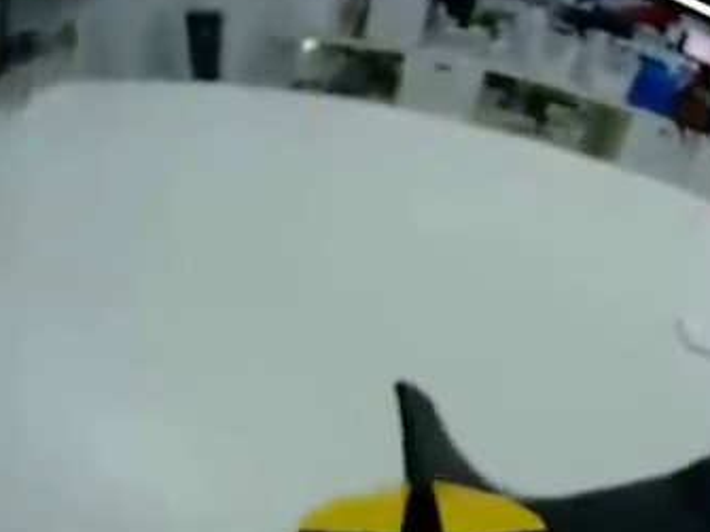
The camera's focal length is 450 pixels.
Of the spot at pixel [681, 39] and the spot at pixel [598, 87], which has the smaller depth? Reply in plain English.
Answer:
The spot at pixel [598, 87].
Not the pixel distance, the real one: how far is the spot at pixel [140, 223] from the spot at pixel [193, 314]? Roughly is fine. Reply in plain English.
Answer:
About 18 centimetres, straight-line.
Less than 100 centimetres between the lens and the spot at pixel [136, 117]?
Answer:
Yes
